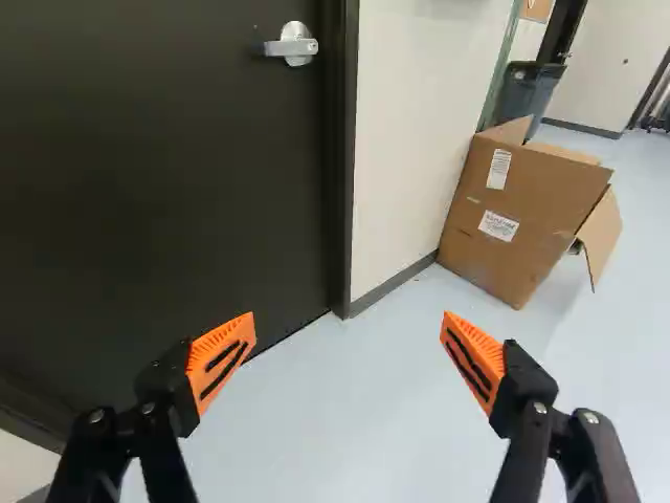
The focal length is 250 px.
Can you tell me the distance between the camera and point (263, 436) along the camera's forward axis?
0.764 metres

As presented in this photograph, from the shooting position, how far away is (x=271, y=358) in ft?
3.130

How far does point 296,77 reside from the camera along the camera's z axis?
579 mm

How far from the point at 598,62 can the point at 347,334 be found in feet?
17.140

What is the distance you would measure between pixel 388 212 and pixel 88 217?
821 mm

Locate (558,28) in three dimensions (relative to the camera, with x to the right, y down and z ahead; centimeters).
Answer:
(275.4, -297.3, 305.4)

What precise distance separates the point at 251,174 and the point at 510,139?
1263mm

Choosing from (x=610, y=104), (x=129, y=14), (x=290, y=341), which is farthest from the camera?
(x=610, y=104)

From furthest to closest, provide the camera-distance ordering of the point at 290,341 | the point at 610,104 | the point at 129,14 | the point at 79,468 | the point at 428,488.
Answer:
the point at 610,104 > the point at 290,341 > the point at 428,488 > the point at 129,14 > the point at 79,468

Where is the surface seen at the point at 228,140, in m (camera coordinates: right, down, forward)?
(-0.258, -0.269, 0.559)

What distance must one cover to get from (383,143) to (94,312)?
0.859m

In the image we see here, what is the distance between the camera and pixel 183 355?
0.420ft

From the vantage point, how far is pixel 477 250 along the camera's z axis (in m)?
1.190

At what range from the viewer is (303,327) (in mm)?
1069

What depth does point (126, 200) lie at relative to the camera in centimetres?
49.8

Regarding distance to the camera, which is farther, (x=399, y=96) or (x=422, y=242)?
(x=422, y=242)

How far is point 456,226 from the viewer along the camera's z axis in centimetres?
123.2

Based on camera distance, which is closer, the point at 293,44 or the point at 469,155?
the point at 293,44

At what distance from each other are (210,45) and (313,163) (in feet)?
1.087

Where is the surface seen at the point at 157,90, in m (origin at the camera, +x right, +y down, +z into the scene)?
(-0.340, -0.310, 0.448)

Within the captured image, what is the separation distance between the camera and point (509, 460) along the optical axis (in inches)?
3.36

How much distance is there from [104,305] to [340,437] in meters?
0.728
